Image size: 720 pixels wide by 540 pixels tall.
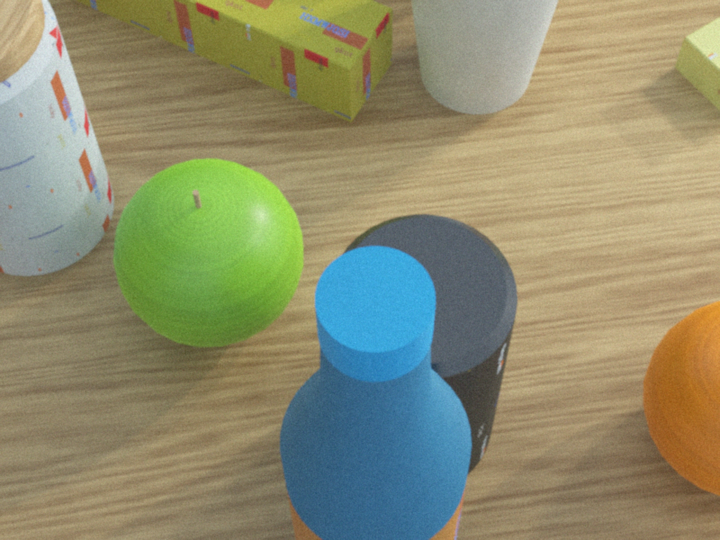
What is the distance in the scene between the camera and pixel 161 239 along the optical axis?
1.658ft

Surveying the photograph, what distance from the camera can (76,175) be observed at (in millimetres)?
535

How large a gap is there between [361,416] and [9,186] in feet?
0.783

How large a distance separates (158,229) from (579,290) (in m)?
0.196

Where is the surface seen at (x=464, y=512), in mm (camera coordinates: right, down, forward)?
(44, 101, 521)

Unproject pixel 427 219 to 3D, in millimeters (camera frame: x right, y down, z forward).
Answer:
(24, -18, 449)

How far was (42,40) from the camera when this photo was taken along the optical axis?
0.480 m

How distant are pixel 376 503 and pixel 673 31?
37.6cm

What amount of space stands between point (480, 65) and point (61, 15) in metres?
0.230

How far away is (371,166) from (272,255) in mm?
113

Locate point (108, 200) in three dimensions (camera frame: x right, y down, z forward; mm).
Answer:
(-117, -32, 580)

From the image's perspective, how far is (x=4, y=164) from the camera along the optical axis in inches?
19.64

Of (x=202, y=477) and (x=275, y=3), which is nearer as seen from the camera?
(x=202, y=477)

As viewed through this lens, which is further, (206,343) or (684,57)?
(684,57)

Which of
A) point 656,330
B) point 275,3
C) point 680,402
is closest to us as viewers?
point 680,402

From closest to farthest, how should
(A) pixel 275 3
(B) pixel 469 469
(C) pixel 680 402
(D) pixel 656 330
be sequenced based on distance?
(C) pixel 680 402
(B) pixel 469 469
(D) pixel 656 330
(A) pixel 275 3

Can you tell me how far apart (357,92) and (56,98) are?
166 mm

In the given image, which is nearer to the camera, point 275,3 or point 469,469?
point 469,469

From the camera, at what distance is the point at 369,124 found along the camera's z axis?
621 millimetres

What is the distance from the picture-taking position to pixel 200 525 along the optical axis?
20.46 inches

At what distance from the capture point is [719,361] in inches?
18.72

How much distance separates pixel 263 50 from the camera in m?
0.609

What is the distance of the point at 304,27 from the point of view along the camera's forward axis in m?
0.597
